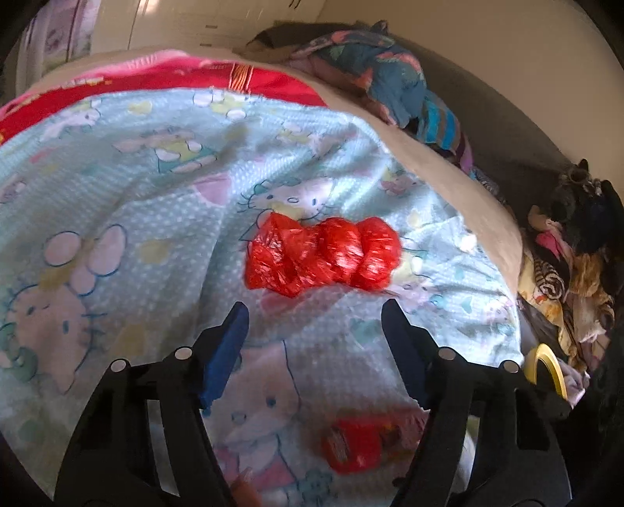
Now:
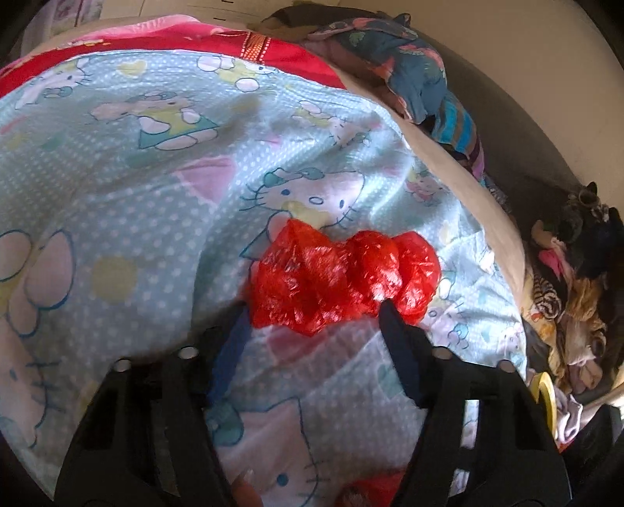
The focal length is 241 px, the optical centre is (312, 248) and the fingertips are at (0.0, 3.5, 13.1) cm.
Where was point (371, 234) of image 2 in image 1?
[335, 219]
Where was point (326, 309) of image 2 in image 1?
[302, 274]
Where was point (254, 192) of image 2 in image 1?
[247, 199]
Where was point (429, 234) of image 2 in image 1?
[397, 220]
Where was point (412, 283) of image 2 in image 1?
[371, 253]
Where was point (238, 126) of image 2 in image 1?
[231, 151]
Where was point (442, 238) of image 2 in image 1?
[410, 223]
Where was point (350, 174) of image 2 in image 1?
[321, 179]
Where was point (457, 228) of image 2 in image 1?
[429, 215]
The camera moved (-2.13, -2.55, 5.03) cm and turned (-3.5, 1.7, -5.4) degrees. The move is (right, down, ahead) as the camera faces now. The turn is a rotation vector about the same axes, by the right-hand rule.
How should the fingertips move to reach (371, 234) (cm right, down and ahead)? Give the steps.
Same point in image 1: (335, 219)
Lens distortion: small
Without the rotation = (335, 219) rotated by (3.5, -1.7, 5.4) degrees = (331, 206)
Parallax in x = 331 - 371 = -40 px
Pixels from centre = 331 - 312 = 19 px
Depth = (focal length · move right - pixels from centre · move ahead) / parallax = (241 · (-2.13) - 19 · 5.03) / (-40) = (-513.33 - 95.57) / (-40) = -608.9 / (-40) = 15.2 cm
Right of the camera = (x - centre x) · depth / focal length = (371 - 312) · 15.2 / 241 = 3.7 cm
Down from the camera = (y - centre y) · depth / focal length = (234 - 248) · 15.2 / 241 = -0.9 cm
Offset = (right, down, depth) - fingertips = (3.7, -0.9, 15.2) - (0.0, 3.5, 13.1) = (3.7, -4.4, 2.1) cm
Is that point where the fingertips would close? no
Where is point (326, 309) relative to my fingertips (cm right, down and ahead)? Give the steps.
Same point in image 1: (302, 274)
Lens distortion: small
Without the rotation = (302, 274) rotated by (3.5, -1.7, 5.4) degrees = (293, 258)
Parallax in y = 258 - 309 = -51 px
Pixels from centre = 258 - 248 = 10 px
Depth = (focal length · move down - pixels from centre · move ahead) / parallax = (241 · (-2.55) - 10 · 5.03) / (-51) = (-614.55 - 50.3) / (-51) = -664.85 / (-51) = 13.0 cm
Right of the camera = (x - centre x) · depth / focal length = (326 - 312) · 13.0 / 241 = 0.8 cm
Down from the camera = (y - centre y) · depth / focal length = (309 - 248) · 13.0 / 241 = 3.3 cm
Offset = (right, down, depth) - fingertips = (0.8, 3.3, 13.0) - (0.0, 3.5, 13.1) = (0.8, -0.2, -0.1) cm
Is that point where the fingertips would close? yes
